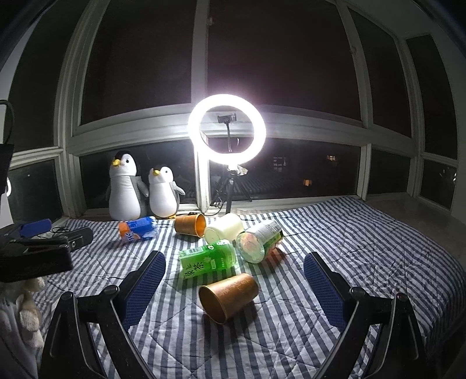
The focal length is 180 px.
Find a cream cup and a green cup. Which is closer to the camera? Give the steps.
Cream cup: pixel (224, 229), depth ≈ 47.4 cm
Green cup: pixel (208, 259), depth ≈ 36.7 cm
Comparison: 36.7 < 47.4
Answer: green cup
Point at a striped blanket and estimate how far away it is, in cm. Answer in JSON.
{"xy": [349, 248], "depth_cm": 43.4}
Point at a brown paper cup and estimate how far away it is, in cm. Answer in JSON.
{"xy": [229, 297], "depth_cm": 24.9}
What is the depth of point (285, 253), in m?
0.45
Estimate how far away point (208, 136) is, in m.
0.70
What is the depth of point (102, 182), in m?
0.74
